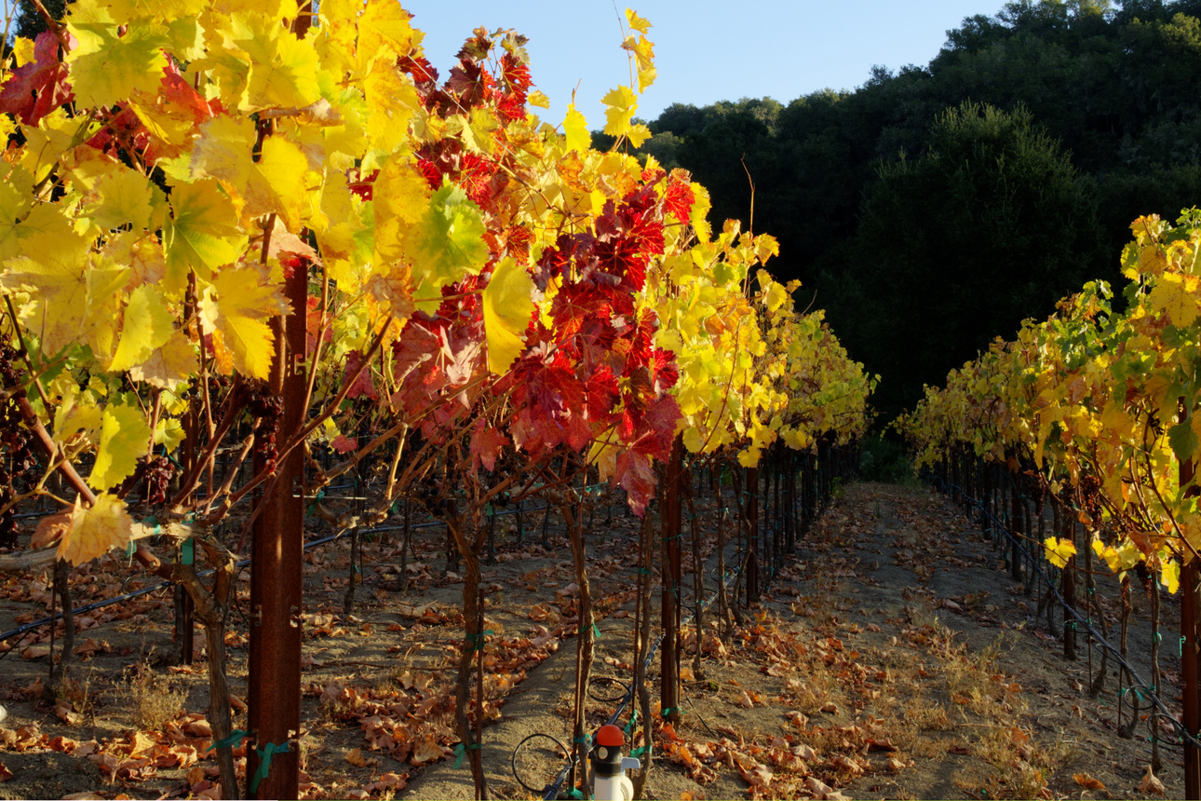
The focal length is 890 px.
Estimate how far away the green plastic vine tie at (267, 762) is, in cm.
153.1
